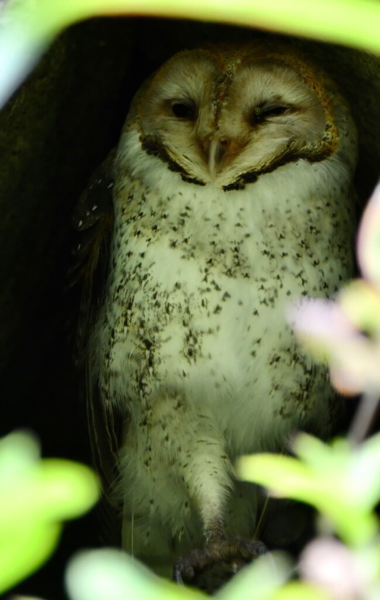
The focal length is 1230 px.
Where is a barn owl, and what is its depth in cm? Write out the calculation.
Location: (211, 291)
Opposite edges: (175, 575), (250, 46)
Span in pixels = √((250 − 175)² + (575 − 46)²) = 534 px
True span ≈ 29.0 cm
Depth = focal length × true span / span in pixels = 1230 × 29.0 / 534 = 66.8 cm
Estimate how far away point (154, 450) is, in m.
0.686
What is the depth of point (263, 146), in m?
0.653
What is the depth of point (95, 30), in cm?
74.6
